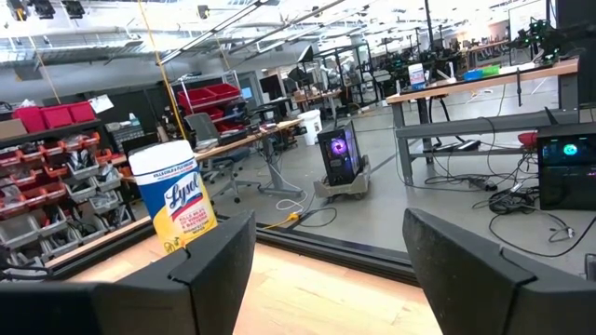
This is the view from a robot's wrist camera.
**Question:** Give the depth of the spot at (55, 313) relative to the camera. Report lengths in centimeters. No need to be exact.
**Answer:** Approx. 4 cm

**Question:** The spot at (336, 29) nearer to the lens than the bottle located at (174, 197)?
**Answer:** Nope

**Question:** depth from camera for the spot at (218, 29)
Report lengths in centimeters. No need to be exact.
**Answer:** Approx. 456 cm

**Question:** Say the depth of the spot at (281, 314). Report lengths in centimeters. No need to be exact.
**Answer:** Approx. 36 cm

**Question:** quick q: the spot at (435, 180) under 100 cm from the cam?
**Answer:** Nope

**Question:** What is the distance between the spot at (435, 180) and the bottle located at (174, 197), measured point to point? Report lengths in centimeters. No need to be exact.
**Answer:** Approx. 246 cm

